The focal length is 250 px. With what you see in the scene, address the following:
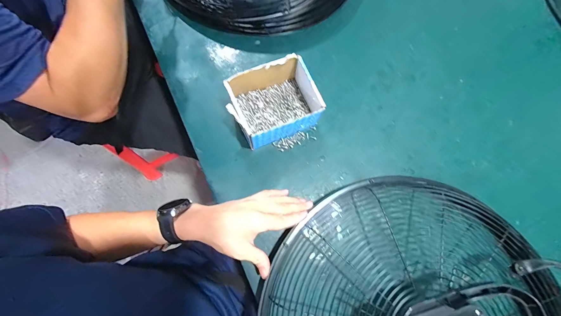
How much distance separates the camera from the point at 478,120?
466 millimetres

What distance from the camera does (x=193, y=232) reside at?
0.341 metres

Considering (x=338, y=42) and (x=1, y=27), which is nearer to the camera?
(x=1, y=27)

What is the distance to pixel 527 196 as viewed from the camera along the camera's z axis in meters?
0.439

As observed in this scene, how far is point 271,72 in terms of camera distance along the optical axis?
41.8 centimetres

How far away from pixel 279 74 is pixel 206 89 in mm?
140

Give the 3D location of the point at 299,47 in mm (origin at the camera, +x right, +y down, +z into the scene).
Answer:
(37, -218, 488)

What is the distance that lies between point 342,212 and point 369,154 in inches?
4.55

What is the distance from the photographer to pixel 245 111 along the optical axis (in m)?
0.425

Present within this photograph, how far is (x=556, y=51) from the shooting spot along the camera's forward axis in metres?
0.476

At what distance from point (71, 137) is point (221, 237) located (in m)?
0.575

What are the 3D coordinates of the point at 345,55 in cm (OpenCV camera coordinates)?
(12.9, -20.4, 49.3)

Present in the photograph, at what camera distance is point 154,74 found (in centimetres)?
71.1

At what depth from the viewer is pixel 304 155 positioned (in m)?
0.437

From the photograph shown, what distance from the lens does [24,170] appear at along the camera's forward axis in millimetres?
1111

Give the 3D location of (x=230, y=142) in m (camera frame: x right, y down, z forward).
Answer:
(-0.088, -0.027, 0.433)

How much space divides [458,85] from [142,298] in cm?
60.7

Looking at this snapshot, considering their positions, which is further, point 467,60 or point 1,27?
point 467,60

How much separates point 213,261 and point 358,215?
276 mm

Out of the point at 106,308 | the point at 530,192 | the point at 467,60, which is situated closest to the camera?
the point at 106,308

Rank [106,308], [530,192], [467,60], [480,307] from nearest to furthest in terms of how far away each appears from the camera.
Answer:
[106,308] → [480,307] → [530,192] → [467,60]

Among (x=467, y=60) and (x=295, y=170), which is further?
(x=467, y=60)

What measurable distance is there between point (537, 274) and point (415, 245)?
0.497 ft
